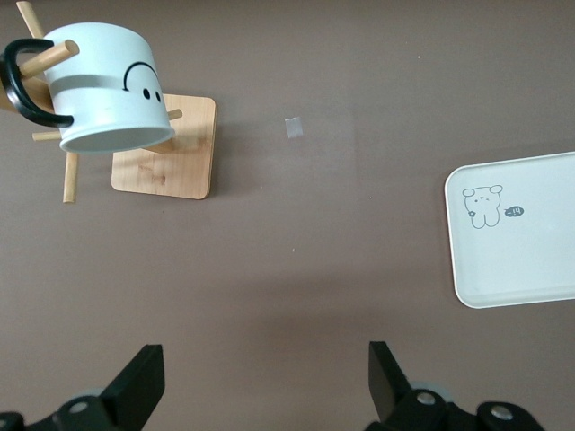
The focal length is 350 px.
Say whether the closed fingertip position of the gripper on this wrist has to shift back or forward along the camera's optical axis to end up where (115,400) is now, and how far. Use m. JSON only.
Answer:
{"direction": "back", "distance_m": 0.051}

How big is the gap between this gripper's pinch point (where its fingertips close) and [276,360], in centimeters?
43.7

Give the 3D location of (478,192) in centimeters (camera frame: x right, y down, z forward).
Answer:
(28.7, -4.1, 52.9)

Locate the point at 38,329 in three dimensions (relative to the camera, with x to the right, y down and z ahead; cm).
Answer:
(-43.5, 19.1, 59.5)

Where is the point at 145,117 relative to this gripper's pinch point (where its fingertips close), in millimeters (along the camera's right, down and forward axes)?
(-103, -143, 108)

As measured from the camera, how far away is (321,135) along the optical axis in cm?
54.3

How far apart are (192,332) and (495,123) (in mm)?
580

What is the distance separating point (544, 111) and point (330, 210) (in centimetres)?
35.3

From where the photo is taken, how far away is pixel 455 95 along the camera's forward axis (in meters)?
0.53

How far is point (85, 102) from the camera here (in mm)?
253

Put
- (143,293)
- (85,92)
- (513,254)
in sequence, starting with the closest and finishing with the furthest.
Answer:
1. (85,92)
2. (513,254)
3. (143,293)

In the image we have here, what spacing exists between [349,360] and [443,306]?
17.1cm

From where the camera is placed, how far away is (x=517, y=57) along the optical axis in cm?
51.6

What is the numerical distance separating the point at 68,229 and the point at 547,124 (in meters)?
0.78

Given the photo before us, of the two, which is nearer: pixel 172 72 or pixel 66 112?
pixel 66 112

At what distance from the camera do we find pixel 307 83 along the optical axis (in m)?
0.54

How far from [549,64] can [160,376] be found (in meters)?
0.65

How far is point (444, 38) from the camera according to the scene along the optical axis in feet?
1.71

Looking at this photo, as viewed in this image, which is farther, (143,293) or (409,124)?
(143,293)

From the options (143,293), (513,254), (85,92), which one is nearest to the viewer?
(85,92)

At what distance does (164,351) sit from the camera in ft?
1.90

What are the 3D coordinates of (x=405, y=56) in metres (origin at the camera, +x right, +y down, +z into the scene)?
(0.176, -0.249, 0.528)

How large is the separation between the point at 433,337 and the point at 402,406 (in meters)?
0.50

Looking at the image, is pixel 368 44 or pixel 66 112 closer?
pixel 66 112

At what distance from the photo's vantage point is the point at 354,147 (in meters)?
0.54

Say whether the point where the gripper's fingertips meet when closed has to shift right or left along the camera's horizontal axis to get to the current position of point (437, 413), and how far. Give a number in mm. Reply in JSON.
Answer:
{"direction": "right", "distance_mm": 52}

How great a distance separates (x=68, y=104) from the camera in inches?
10.01
